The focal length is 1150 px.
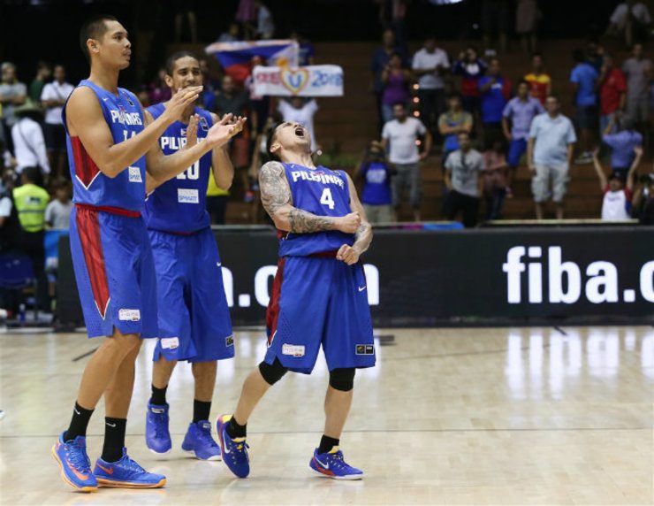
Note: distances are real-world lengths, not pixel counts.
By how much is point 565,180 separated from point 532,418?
11212 millimetres

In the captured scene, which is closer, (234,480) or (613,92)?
(234,480)

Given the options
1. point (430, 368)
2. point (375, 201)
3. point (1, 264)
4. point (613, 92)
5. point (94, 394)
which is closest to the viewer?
point (94, 394)

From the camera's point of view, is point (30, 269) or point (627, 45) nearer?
point (30, 269)

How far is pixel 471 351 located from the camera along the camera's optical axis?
39.5 ft

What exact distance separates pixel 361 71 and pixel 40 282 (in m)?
11.6

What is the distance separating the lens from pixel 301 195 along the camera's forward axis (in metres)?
6.58

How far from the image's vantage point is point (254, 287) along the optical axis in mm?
14391

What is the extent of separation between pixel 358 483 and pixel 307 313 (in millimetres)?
982

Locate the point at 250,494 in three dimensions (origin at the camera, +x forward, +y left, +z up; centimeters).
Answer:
(611, 41, -129)

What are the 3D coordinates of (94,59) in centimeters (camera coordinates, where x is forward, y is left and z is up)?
(634, 129, 107)

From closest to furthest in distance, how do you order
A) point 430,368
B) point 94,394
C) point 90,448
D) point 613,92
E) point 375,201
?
1. point 94,394
2. point 90,448
3. point 430,368
4. point 375,201
5. point 613,92

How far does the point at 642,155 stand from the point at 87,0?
14.2 m

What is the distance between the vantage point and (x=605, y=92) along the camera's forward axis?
20938mm

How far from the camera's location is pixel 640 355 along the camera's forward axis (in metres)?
11.4

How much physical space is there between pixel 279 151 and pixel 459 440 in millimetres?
2235

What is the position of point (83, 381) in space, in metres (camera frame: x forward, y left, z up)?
(6.20, 1.32, -0.70)

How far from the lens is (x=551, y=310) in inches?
561

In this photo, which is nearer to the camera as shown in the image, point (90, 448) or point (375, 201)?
point (90, 448)

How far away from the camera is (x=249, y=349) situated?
12383 millimetres

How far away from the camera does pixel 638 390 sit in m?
9.31

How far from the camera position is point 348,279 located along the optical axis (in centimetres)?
653

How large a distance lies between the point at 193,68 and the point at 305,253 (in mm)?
1507
